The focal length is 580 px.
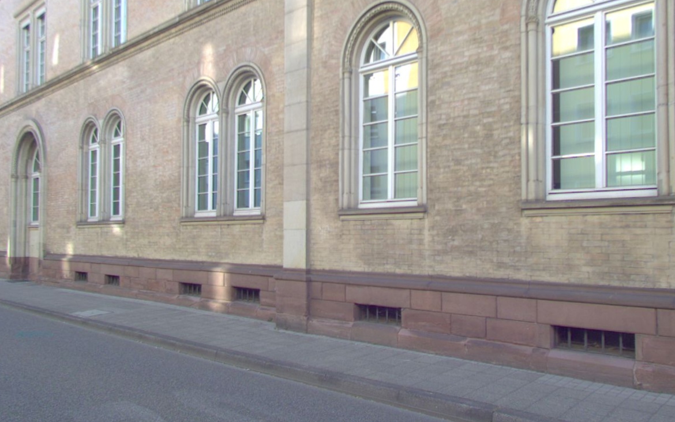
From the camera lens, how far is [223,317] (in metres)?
10.6

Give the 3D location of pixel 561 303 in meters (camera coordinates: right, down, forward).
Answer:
(2.35, 0.94, 6.03)

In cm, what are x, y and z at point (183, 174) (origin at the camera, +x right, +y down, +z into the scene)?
(-320, -75, 1201)

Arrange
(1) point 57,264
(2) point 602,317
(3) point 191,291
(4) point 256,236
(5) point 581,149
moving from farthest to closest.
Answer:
1. (1) point 57,264
2. (3) point 191,291
3. (4) point 256,236
4. (5) point 581,149
5. (2) point 602,317

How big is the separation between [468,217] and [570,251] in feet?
4.24

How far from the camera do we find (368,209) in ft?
26.3

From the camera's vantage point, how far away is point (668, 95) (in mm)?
5472

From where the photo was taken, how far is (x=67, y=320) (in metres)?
10.8

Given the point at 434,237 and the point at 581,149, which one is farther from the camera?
the point at 434,237

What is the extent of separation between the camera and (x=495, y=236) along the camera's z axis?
22.0ft

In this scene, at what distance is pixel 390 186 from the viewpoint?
872 cm

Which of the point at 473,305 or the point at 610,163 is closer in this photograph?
the point at 610,163

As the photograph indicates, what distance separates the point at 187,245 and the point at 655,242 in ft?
29.0

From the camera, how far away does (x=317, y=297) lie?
8.57 meters

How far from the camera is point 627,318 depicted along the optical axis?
5.56 metres

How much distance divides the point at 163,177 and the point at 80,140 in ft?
15.3

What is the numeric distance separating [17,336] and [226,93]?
5.45m

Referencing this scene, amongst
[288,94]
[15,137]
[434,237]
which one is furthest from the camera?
[15,137]

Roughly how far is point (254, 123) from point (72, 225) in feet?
26.1

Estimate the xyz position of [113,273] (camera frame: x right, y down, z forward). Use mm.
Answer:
(-5416, 1471, 13928)

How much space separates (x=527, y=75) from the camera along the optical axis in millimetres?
6512

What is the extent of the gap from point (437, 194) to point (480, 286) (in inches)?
49.2

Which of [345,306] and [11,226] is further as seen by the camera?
[11,226]
